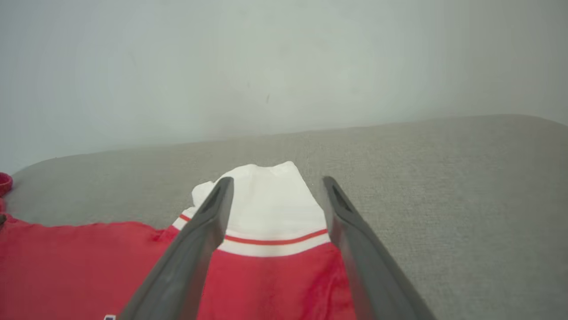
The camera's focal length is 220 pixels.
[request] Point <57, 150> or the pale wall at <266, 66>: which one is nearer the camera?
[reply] the pale wall at <266, 66>
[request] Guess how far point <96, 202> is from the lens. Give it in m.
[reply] 0.241 m
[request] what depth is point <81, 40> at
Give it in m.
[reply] 0.419 m
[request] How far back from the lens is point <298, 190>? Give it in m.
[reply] 0.216 m
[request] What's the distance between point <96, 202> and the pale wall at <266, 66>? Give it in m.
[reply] 0.339 m
